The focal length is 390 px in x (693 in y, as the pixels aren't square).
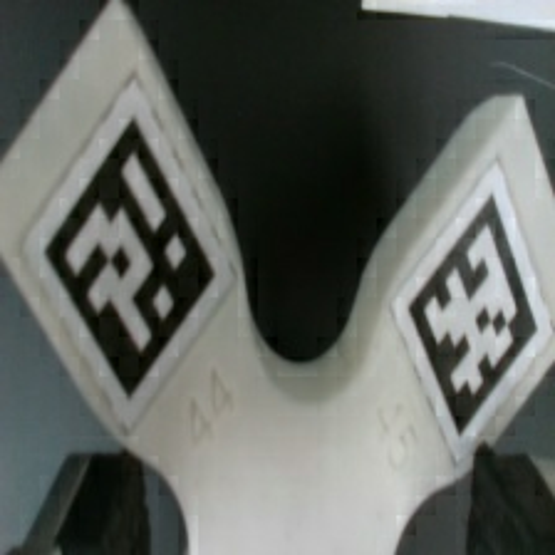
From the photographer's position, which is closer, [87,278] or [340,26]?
[87,278]

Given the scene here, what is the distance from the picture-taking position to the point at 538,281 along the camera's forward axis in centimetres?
7.5

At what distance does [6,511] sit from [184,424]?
0.078m

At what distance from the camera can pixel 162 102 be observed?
6.7 centimetres

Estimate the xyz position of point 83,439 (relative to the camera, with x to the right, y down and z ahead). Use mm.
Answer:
(-57, 27, 113)

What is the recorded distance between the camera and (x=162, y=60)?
0.099 metres

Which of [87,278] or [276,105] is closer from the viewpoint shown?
[87,278]

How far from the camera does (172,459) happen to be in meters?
0.075

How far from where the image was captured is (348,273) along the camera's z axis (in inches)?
4.32

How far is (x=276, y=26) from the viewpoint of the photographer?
0.330 feet

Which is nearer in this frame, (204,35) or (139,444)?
(139,444)

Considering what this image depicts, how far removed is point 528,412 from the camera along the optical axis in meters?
0.121

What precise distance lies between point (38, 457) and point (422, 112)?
12.1 centimetres

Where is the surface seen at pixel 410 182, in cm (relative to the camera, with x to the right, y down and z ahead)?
(3.5, -1.4, 10.8)

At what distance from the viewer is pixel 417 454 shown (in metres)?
0.078

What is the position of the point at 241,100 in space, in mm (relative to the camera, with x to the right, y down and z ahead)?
(-10, -25, 102)

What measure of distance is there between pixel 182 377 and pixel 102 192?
0.076 ft

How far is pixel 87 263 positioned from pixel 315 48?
0.205 feet

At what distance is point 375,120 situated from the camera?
105 millimetres

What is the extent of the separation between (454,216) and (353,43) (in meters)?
0.043
